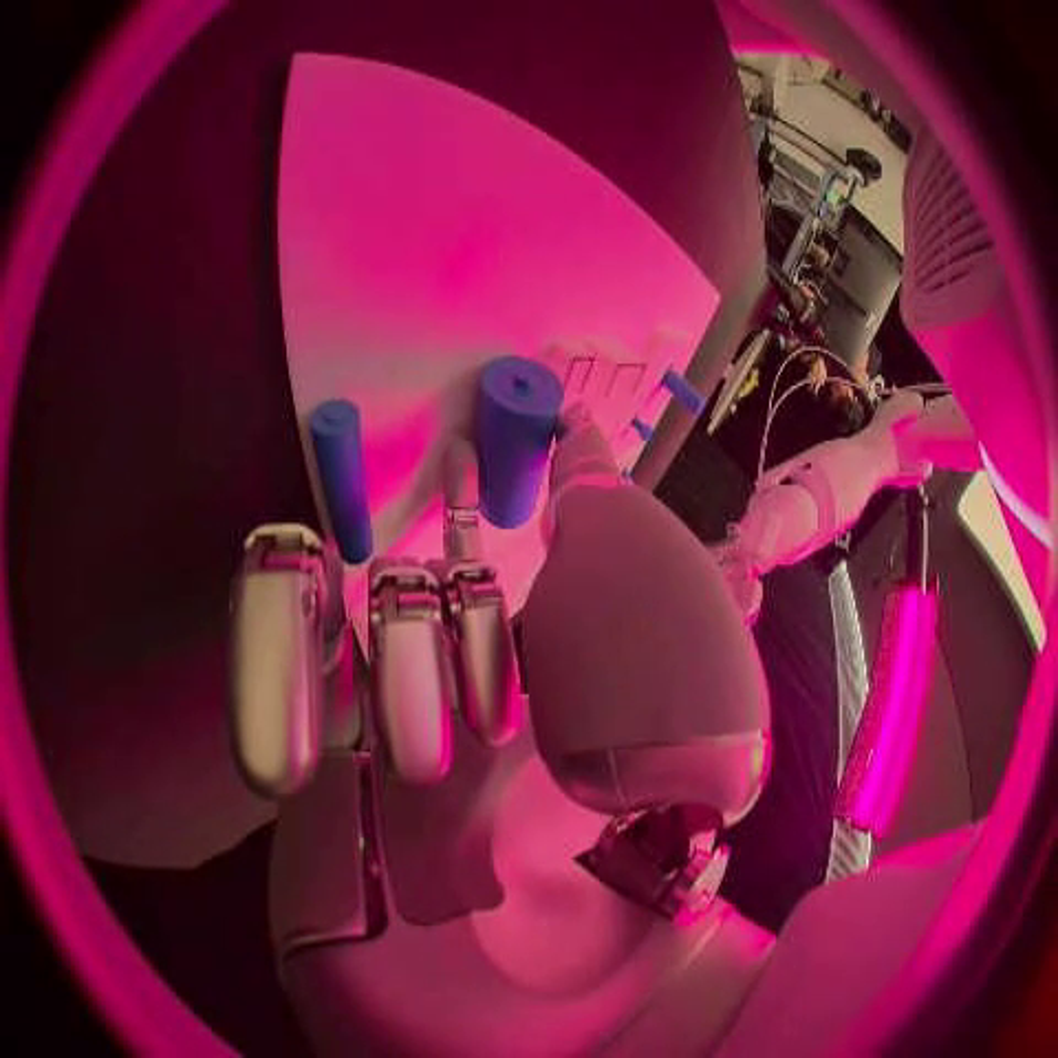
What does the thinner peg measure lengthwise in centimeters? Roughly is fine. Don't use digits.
Five centimetres.

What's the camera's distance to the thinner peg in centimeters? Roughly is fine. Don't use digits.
Eight centimetres.

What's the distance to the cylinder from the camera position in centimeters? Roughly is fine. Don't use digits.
Eleven centimetres.

